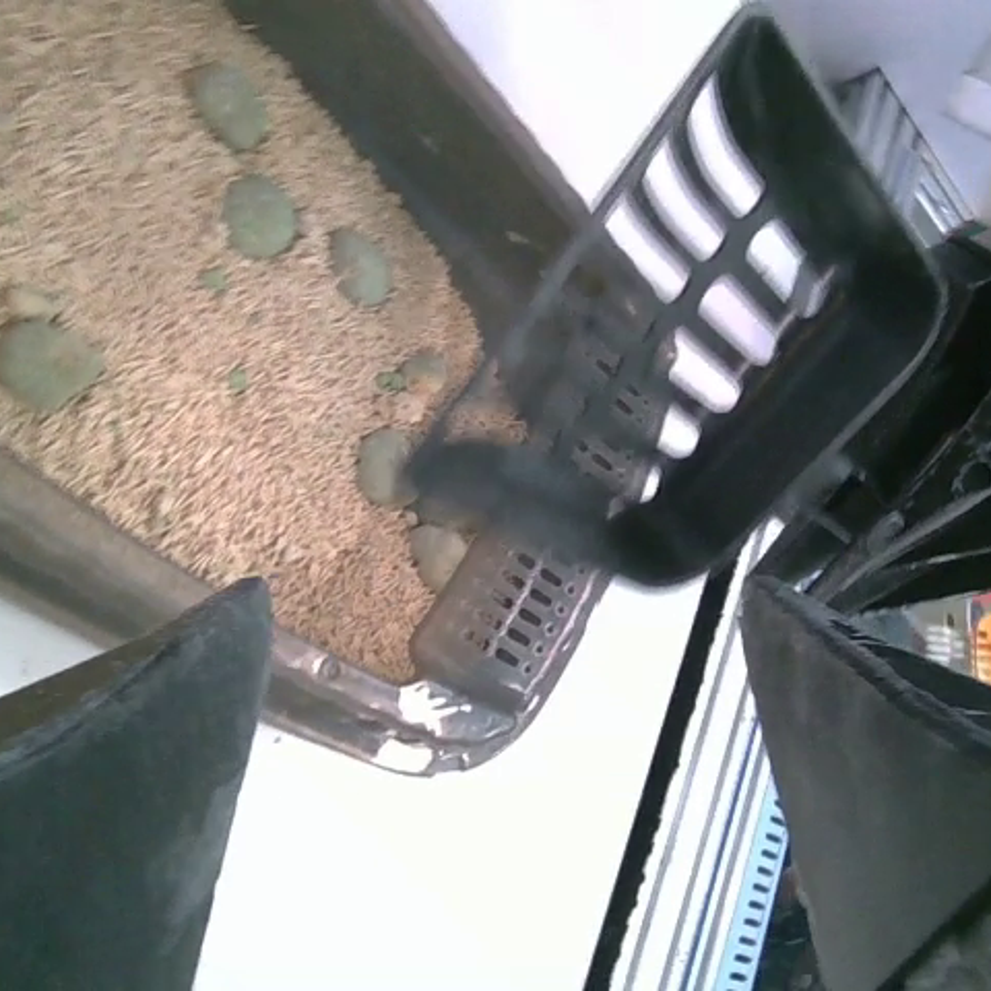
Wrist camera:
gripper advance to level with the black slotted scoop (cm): 7.4
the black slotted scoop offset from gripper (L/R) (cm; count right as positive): 5.6
